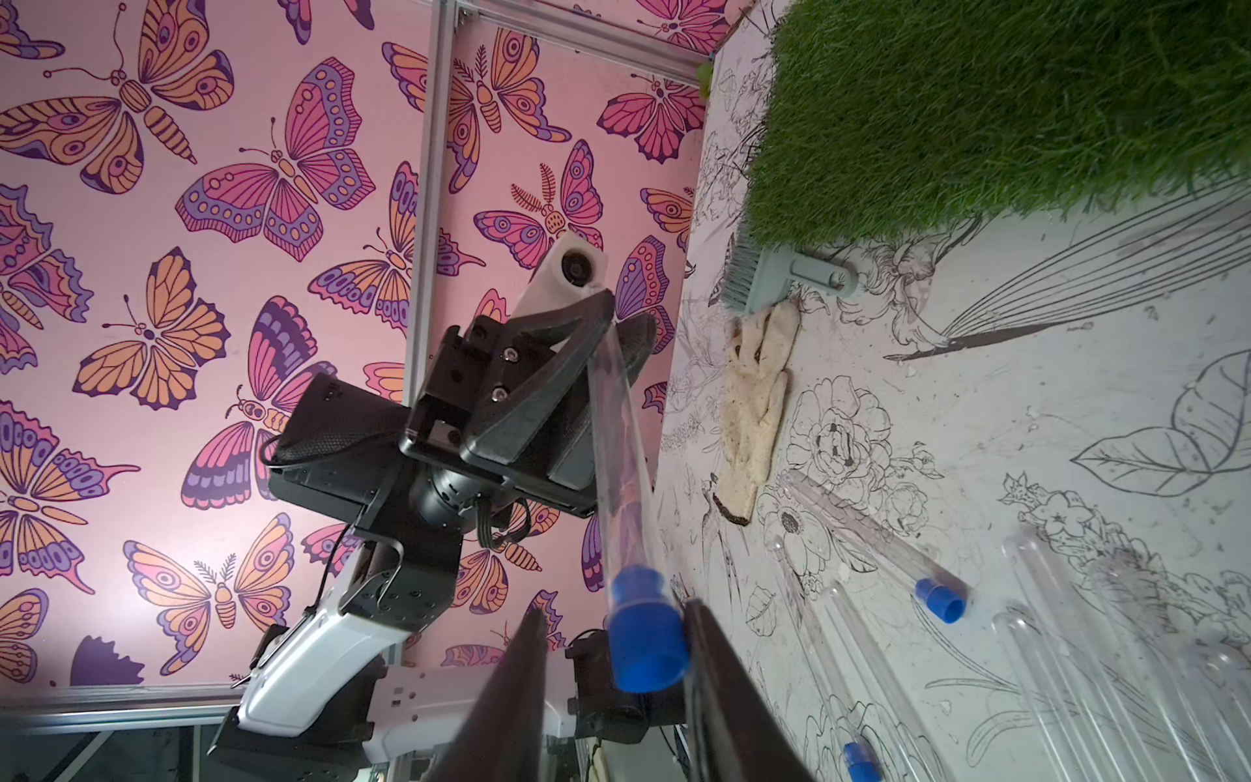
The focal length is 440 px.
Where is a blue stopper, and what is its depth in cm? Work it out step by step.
Pixel: (649, 653)
Opposite edges: (608, 634), (681, 622)
Span in the image = √((681 - 608)² + (634 - 622)²) = 74 px
Real span ≈ 1.5 cm
Depth = focal length × real span / span in the image = 440 × 1.5 / 74 = 8.9 cm
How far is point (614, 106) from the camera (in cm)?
70.7
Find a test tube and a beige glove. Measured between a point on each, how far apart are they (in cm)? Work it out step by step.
Test tube: at (940, 590), depth ≈ 24.5 cm
Beige glove: at (753, 373), depth ≈ 44.4 cm
Difference across the image ≈ 12.5 cm
Depth difference = 44.4 - 24.5 = 19.9 cm
Total distance = √(difference across the image² + depth difference²) = √(12.5² + 19.9²) = 23.5 cm
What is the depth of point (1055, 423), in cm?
20.9
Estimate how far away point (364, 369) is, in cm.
68.3
